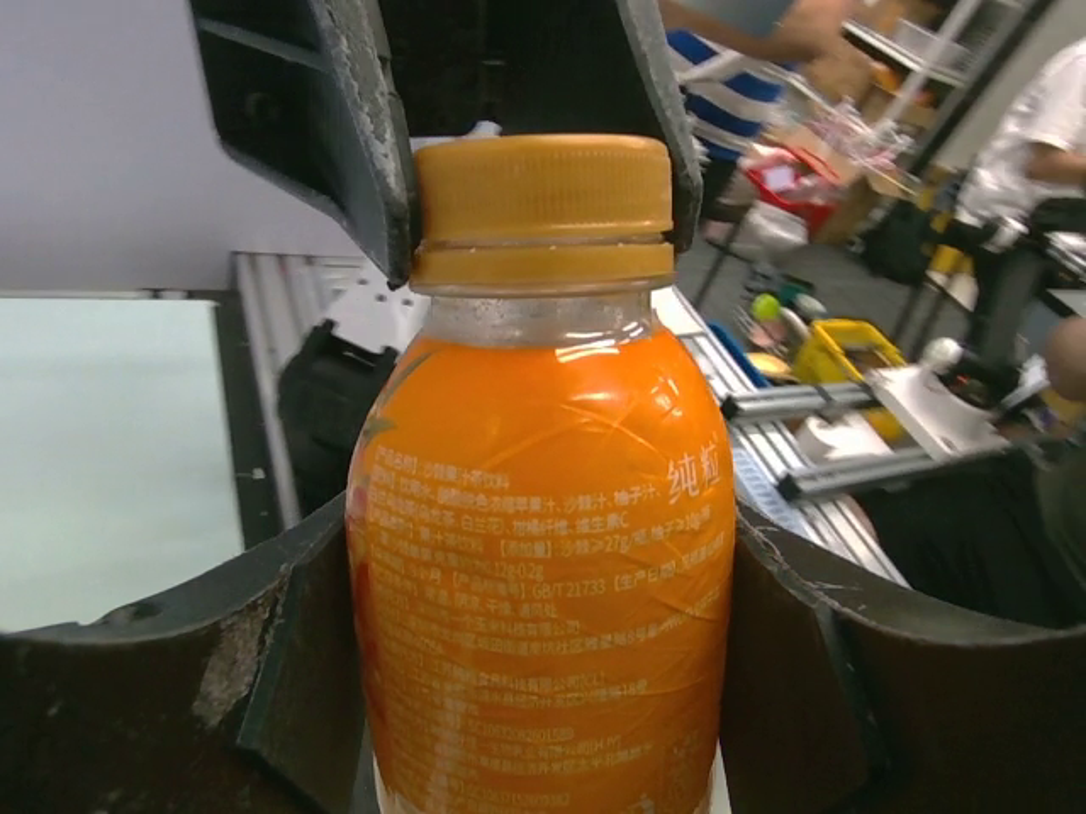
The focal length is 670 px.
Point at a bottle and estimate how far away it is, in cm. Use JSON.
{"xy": [540, 496], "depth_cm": 8.3}
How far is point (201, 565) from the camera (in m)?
0.468
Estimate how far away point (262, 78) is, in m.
0.133
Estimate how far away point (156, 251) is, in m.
0.673
